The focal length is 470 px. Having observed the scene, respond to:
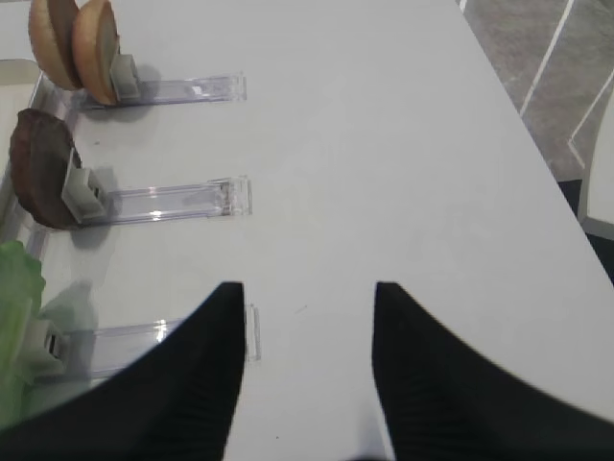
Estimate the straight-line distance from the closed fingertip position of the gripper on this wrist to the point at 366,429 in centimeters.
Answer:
21.0

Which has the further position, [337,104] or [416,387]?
[337,104]

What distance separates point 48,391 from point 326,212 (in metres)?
0.237

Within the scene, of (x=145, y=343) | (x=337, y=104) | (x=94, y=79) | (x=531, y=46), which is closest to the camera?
(x=145, y=343)

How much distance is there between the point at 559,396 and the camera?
0.310 m

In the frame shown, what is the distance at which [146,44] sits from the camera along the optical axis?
54.3 cm

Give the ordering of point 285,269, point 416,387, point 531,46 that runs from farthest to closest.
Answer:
point 531,46, point 285,269, point 416,387

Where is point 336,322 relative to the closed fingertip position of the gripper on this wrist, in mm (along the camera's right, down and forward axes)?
(20, 52, 218)

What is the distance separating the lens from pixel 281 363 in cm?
32.2

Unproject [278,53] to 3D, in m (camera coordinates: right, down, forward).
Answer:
(-0.035, -0.184, 0.534)

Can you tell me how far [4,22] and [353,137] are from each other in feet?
1.509

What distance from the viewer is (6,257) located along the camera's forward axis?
0.926 ft

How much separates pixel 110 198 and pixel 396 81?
0.311 metres

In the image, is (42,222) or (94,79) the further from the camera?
(94,79)

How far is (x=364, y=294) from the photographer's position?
13.94 inches

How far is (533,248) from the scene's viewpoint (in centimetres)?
37.9

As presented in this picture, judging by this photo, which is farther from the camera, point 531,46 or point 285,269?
point 531,46

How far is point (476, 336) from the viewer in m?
0.335

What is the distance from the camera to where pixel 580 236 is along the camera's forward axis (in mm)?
386

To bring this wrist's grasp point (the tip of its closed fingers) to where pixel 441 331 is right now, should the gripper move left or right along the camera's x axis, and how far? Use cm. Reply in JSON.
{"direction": "right", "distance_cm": 2.6}

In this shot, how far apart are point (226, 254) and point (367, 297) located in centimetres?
11.6

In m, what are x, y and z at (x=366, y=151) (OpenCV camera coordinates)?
(0.054, -0.061, 0.442)

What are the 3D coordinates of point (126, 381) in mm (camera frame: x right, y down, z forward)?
(-29, 26, 74)

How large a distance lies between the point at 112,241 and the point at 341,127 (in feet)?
0.766

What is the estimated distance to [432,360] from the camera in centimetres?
8.1

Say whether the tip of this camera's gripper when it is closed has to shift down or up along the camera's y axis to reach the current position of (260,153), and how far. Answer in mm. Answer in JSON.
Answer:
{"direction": "up", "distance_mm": 84}

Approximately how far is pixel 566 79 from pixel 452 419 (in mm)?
1965
